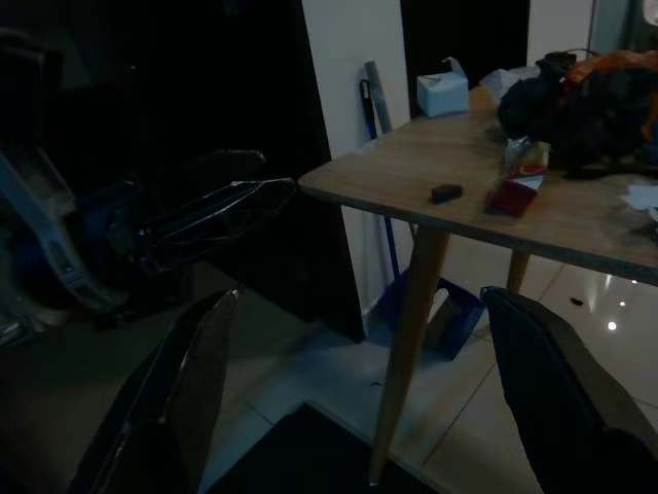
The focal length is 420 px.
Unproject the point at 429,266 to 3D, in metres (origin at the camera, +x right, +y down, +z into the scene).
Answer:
(0.142, 0.033, 0.606)

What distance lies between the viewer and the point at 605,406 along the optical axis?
0.067 meters

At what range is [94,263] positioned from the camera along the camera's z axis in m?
0.212

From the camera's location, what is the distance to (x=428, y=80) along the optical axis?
74.2 centimetres

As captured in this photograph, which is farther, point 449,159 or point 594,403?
point 449,159

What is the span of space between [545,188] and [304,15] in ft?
2.315

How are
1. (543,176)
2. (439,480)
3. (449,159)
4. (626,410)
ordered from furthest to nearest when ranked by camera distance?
(439,480) → (449,159) → (543,176) → (626,410)

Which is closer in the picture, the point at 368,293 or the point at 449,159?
the point at 449,159

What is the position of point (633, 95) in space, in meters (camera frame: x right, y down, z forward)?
(0.292, -0.143, 0.404)

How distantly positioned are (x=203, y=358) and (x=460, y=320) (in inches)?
48.27

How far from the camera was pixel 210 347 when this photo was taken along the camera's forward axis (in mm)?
87

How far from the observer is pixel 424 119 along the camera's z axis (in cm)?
72.7

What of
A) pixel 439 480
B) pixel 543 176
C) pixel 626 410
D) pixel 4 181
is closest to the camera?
pixel 626 410

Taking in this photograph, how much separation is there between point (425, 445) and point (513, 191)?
0.794 m

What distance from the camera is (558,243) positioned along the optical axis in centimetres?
32.5

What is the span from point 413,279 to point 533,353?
1.797 ft

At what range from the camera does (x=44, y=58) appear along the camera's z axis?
0.646 feet

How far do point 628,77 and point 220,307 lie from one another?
0.472m

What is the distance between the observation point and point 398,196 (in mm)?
467

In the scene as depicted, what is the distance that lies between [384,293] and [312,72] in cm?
69.2

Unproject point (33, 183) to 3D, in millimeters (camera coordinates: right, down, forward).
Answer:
(-143, -28, 199)

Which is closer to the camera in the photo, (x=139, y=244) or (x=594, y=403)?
(x=594, y=403)

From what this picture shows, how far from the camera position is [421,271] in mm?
612
